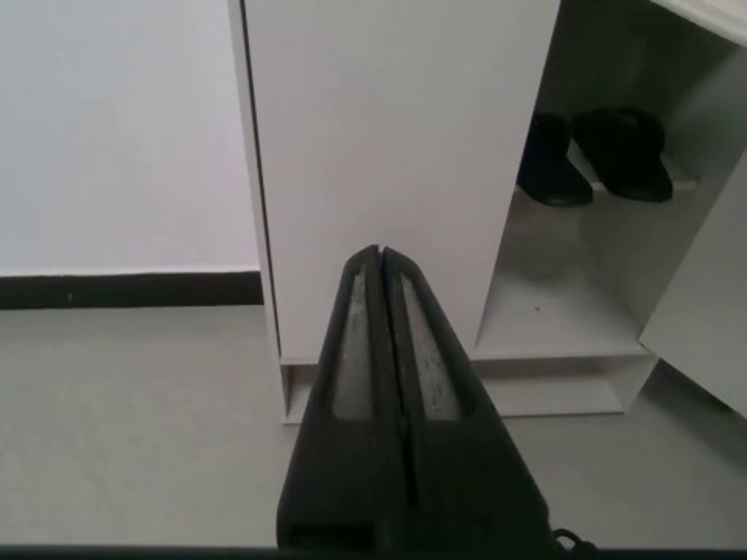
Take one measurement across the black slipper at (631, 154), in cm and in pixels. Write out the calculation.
Physical span ≈ 7.8 cm
Edge pixels: (590, 161), (662, 150)
Apparent span = sqrt((662 - 590)^2 + (161 - 150)^2) = 73 px
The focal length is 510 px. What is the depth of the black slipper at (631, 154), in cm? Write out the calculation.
Distance from the camera = focal length * physical span / apparent span = 510 * 7.8 / 73 = 54.5 cm
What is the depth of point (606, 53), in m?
0.646
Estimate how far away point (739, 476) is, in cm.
66.5
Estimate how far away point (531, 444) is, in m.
0.690
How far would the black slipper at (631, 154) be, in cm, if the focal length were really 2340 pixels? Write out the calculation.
Distance from the camera = focal length * physical span / apparent span = 2340 * 7.8 / 73 = 250.0 cm
